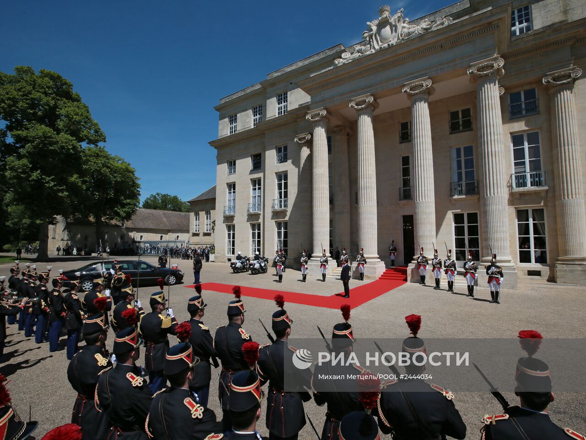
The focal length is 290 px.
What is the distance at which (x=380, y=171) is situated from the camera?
2050 cm

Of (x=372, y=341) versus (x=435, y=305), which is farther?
(x=435, y=305)

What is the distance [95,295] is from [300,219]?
1780 cm

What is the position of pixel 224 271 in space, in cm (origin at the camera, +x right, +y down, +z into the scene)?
(-535, 394, 2250)

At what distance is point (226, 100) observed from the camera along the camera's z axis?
100 feet

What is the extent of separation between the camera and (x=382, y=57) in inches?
670

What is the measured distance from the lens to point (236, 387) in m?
2.36

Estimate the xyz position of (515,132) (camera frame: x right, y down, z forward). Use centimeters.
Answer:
(1220, -480, 1649)

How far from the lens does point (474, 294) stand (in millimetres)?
12637

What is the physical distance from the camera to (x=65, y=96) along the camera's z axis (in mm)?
28850

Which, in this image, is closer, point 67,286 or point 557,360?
point 557,360

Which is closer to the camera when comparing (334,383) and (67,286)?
(334,383)

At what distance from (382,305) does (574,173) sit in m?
12.3

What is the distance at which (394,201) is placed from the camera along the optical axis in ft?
65.1

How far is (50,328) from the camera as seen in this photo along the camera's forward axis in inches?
263

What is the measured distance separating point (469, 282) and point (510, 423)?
38.7ft

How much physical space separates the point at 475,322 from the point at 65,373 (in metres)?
10.0

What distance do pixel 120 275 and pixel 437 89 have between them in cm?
1858

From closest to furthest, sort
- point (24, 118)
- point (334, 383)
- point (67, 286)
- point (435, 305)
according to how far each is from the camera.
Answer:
point (334, 383) < point (435, 305) < point (67, 286) < point (24, 118)

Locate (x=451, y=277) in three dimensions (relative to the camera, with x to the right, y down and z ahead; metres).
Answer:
(7.05, 2.56, 13.30)

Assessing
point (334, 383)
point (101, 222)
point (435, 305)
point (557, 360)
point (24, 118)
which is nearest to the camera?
point (334, 383)

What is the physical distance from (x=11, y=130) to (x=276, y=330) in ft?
115

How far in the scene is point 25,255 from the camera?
4185cm
